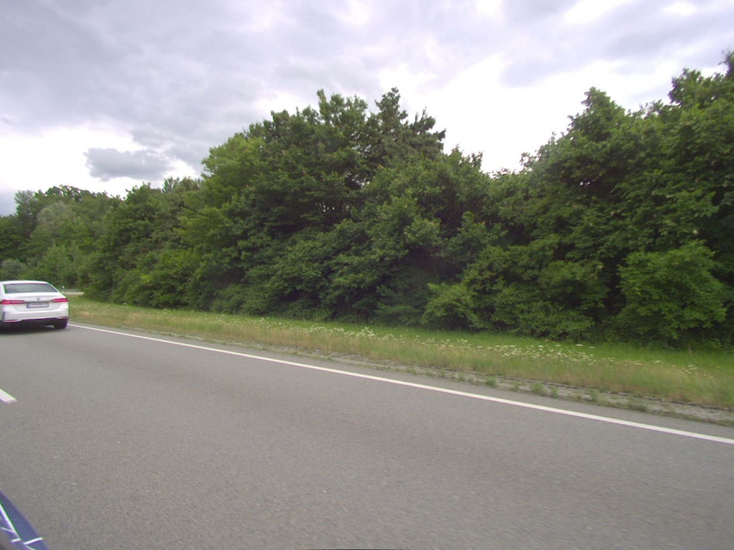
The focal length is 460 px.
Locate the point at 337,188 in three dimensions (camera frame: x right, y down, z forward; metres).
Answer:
(-1.62, -4.54, 24.70)

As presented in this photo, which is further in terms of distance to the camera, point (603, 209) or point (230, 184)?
point (230, 184)

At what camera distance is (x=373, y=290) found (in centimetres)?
2122

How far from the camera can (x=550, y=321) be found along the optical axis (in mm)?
14211

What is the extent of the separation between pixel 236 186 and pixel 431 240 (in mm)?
17175

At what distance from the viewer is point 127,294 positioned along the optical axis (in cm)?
3757

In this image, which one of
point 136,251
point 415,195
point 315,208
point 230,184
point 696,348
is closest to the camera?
point 696,348

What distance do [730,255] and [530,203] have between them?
6.16m

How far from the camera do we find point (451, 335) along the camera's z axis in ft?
52.1

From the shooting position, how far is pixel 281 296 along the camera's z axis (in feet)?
79.8

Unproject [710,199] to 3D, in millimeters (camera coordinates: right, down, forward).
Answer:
(8715, -1880, 11771)

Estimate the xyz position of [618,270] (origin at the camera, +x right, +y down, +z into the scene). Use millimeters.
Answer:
(7592, -144, 13949)

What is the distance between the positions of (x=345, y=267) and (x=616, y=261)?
1095 centimetres

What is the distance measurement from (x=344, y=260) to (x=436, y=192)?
479 cm

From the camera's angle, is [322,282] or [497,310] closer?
[497,310]

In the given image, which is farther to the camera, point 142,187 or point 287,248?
point 142,187

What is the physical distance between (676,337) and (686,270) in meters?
1.62

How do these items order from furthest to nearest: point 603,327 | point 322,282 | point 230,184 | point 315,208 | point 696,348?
point 230,184
point 315,208
point 322,282
point 603,327
point 696,348

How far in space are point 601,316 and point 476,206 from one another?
6452 mm

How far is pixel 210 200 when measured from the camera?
103ft

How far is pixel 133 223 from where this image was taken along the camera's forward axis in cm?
4344

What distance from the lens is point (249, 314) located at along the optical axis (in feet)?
79.7

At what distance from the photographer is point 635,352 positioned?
39.5 feet
